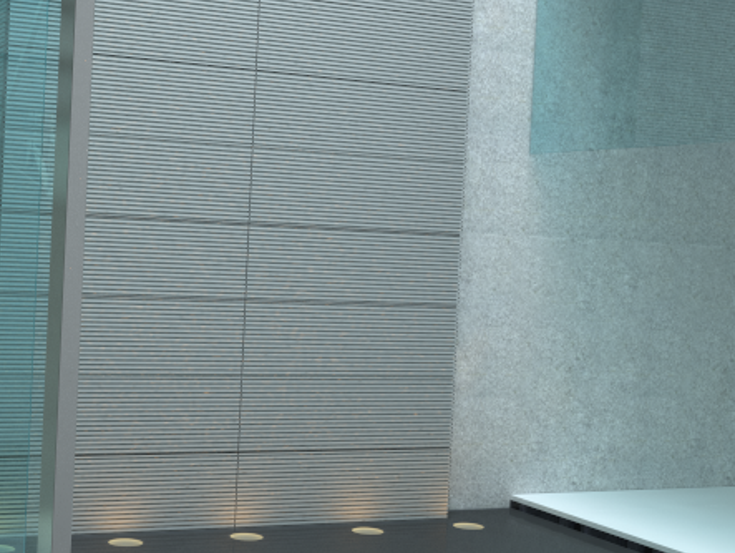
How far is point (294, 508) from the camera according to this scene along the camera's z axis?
6108mm

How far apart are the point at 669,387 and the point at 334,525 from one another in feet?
6.45

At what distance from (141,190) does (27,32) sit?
3.41 meters

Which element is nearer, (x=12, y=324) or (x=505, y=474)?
(x=12, y=324)

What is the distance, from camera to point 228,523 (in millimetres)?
5991

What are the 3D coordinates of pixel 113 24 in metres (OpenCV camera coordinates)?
(-0.98, -0.98, 5.70)

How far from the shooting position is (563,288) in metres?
6.87

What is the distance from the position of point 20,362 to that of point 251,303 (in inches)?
144

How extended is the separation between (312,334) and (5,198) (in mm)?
3681

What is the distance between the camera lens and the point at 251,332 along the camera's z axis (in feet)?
19.6

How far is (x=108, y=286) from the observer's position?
5721mm

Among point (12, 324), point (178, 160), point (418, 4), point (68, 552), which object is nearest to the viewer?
point (68, 552)

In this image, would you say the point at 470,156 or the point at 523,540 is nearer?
the point at 523,540

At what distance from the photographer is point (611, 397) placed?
23.0ft

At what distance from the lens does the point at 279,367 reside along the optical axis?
6.05 metres

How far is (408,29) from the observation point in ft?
20.5

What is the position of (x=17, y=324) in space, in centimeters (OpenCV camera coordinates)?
(-56, 8, 237)

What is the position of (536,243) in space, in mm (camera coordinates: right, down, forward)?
(782, -153, 6797)

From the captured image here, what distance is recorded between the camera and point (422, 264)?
6331 mm

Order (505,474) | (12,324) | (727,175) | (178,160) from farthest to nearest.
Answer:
(727,175) > (505,474) > (178,160) > (12,324)

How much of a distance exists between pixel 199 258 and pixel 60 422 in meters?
3.80

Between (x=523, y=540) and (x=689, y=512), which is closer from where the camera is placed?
(x=523, y=540)

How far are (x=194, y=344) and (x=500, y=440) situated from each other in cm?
164
